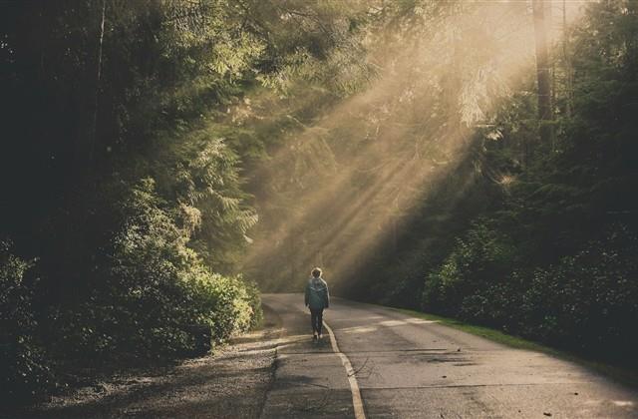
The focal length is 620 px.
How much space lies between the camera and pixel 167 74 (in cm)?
1507

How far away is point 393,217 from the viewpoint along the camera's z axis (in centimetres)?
4000

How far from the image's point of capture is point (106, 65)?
44.9 feet

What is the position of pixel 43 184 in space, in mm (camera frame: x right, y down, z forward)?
(-5699, -526, 12844)

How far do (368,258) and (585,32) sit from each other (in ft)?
76.3

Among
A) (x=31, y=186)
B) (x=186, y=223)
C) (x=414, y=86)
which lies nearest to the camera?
(x=31, y=186)

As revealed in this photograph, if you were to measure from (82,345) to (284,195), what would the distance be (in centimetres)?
2141

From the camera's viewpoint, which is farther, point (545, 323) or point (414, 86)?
point (414, 86)

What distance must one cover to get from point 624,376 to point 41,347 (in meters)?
10.0

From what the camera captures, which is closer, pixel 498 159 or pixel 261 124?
pixel 261 124

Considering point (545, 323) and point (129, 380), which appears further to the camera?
point (545, 323)

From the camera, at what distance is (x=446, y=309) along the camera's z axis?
26797 mm

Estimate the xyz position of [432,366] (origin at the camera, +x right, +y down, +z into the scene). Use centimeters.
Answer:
(223, 309, 1224)

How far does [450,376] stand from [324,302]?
741cm

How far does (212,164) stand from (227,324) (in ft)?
17.0

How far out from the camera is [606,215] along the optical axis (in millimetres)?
16781

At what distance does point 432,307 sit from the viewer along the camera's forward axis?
95.0 ft

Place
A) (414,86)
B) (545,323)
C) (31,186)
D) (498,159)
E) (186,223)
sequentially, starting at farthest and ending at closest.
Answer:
(498,159) → (414,86) → (186,223) → (545,323) → (31,186)

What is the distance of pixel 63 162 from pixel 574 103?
13.9 meters

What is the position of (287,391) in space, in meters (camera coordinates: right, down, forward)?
(-0.52, 3.00, 10.23)

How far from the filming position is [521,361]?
12609mm

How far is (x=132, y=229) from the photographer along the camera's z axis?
14945mm

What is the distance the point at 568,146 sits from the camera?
18.5 metres
